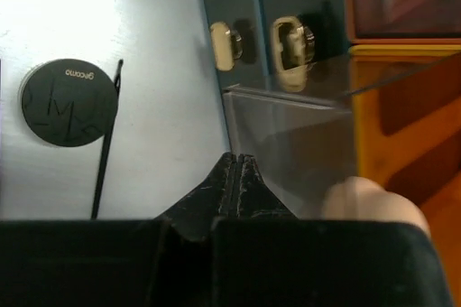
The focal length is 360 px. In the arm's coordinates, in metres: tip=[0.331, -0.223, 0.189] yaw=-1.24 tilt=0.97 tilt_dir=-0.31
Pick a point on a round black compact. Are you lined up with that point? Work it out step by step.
Round black compact: at (69, 96)
Spot straight below the gripper: (113, 120)
Error right in the image ~ -0.029 m
Error up in the image ~ 0.021 m
Image right, in the arm's axes = (cos(yaw), sin(yaw)) = (cos(-1.24), sin(-1.24)) = (0.325, -0.946)
Image up, in the arm's axes = (-sin(yaw), cos(yaw)) = (0.946, 0.325)
Move = error right * image right + error up * image up = -0.029 * (0.325, -0.946) + 0.021 * (0.946, 0.325) = (0.010, 0.034) m
Target = tip + move = (0.331, -0.223) + (0.010, 0.034) = (0.341, -0.189) m
Distance to move = sqrt(0.010**2 + 0.034**2) = 0.035 m
Lined up (within 0.02 m)? 0.035 >= 0.02, so no
